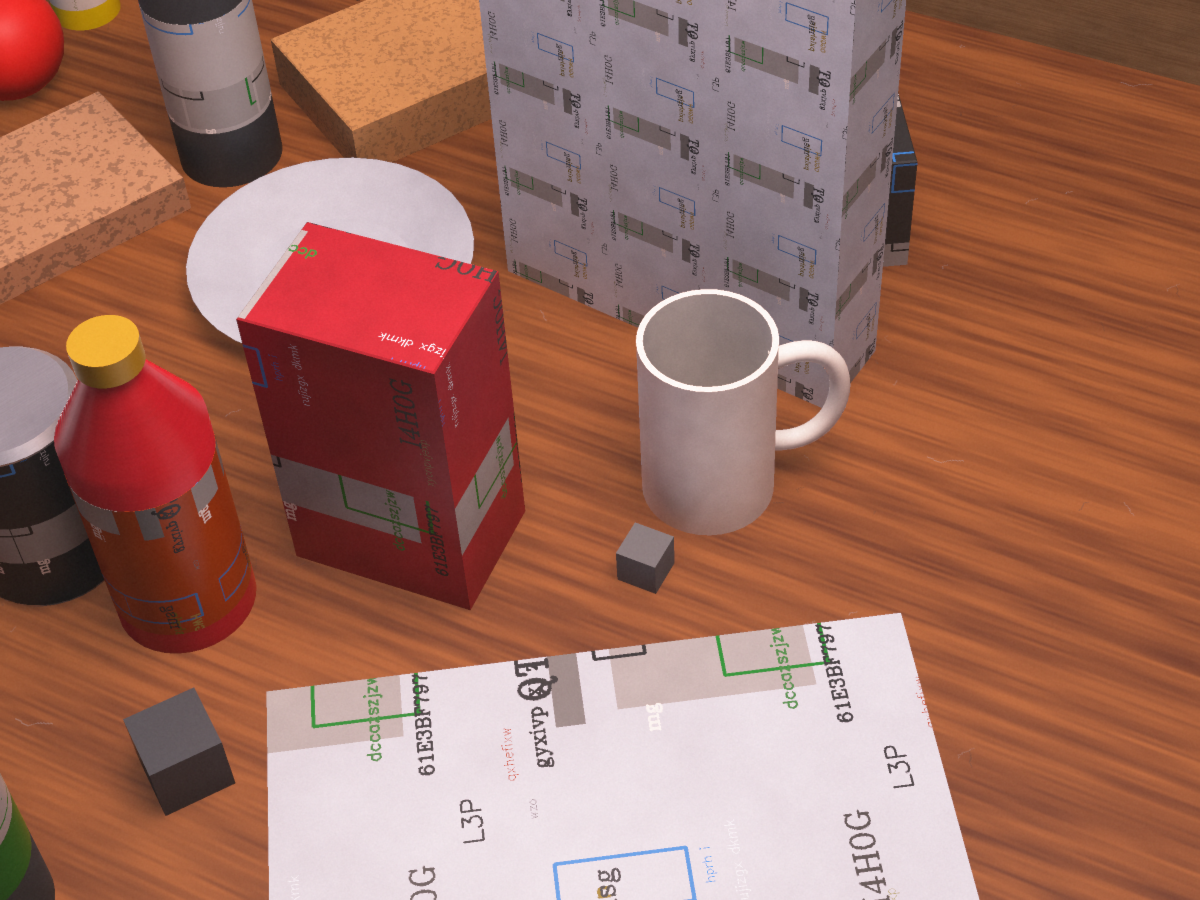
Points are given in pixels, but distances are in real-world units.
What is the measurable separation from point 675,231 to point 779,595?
0.190m

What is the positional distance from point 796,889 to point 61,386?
39.5 cm

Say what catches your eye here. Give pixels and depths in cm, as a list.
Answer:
- bottle (152,493): 85.3 cm
- cube (645,558): 93.7 cm

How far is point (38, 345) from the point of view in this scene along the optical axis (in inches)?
42.38

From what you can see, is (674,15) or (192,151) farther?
(192,151)

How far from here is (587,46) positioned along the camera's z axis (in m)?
0.940

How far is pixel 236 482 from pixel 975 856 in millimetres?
408

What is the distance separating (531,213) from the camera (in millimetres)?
1051

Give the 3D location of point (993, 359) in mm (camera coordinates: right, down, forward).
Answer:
(205, -47, 1040)

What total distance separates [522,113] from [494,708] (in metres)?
0.300

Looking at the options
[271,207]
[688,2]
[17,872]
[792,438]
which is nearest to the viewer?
[17,872]

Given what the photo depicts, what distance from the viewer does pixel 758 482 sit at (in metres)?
0.957

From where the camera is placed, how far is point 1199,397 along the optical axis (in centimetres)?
101.6

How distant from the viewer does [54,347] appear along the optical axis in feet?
3.527

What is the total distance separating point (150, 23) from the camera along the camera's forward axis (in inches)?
42.45

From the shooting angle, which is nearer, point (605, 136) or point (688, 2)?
point (688, 2)

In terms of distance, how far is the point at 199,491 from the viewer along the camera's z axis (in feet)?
2.861

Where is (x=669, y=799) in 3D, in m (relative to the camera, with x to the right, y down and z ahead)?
(0.030, 0.153, 0.875)
